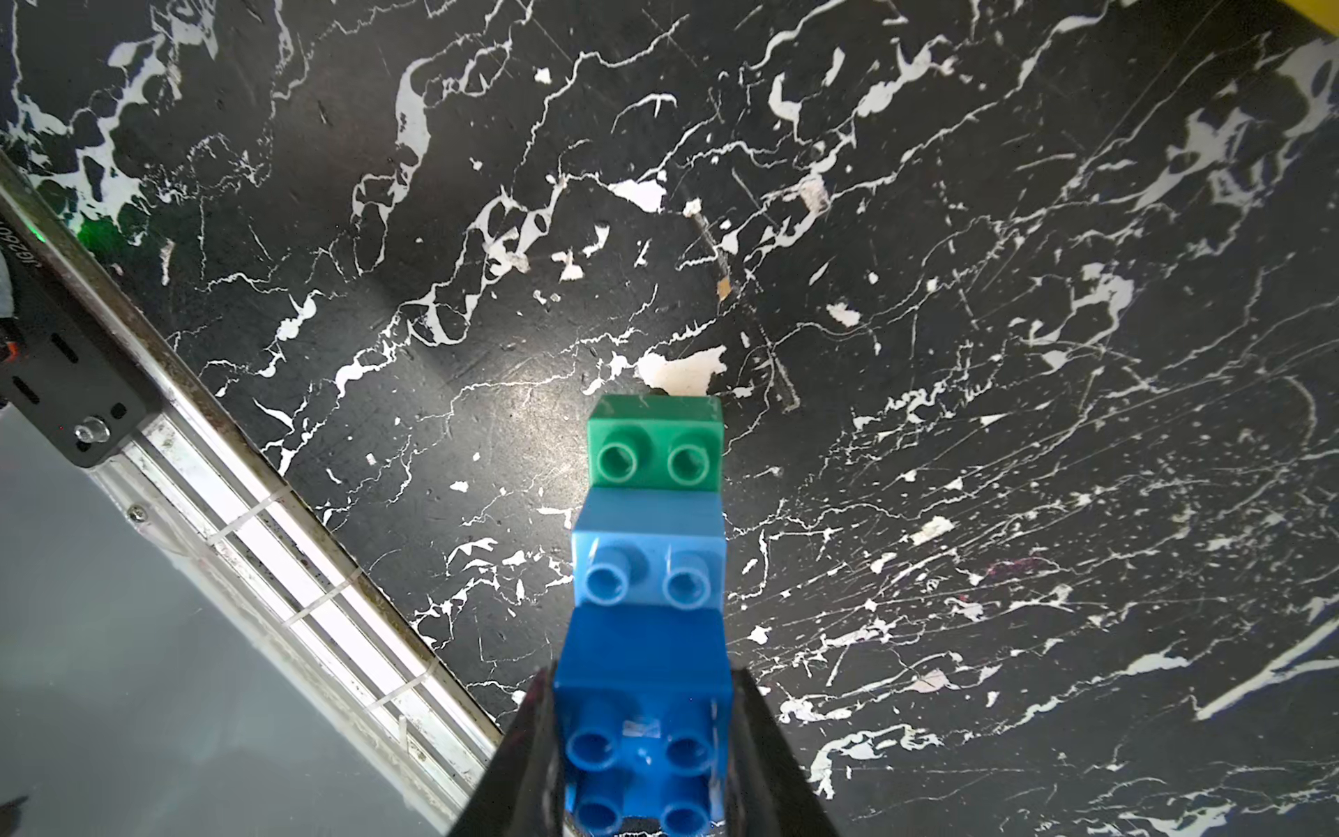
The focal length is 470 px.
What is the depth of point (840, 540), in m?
0.24
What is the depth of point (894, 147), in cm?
17.8
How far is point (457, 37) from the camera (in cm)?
17.9
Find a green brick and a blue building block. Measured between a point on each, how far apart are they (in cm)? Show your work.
Green brick: at (653, 437), depth ≈ 11.3 cm
Blue building block: at (648, 536), depth ≈ 9.7 cm
Gap across the image ≈ 1.9 cm
Depth gap = 11.3 − 9.7 = 1.6 cm
Distance = √(gap across the image² + depth gap²) = √(1.9² + 1.6²) = 2.5 cm
